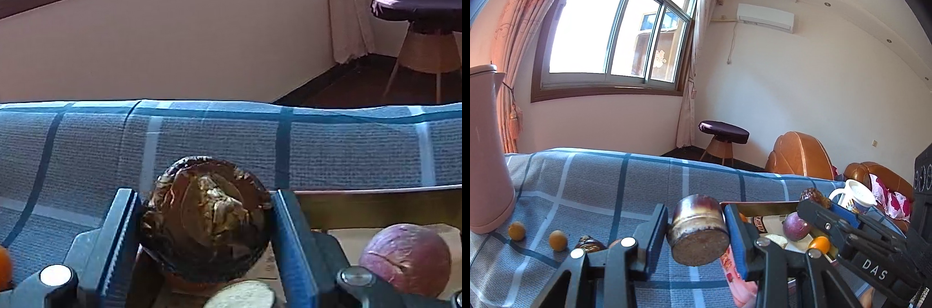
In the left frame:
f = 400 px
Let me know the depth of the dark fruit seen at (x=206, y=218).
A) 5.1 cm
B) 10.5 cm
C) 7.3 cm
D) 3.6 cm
B
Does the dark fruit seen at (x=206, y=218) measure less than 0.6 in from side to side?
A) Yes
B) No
B
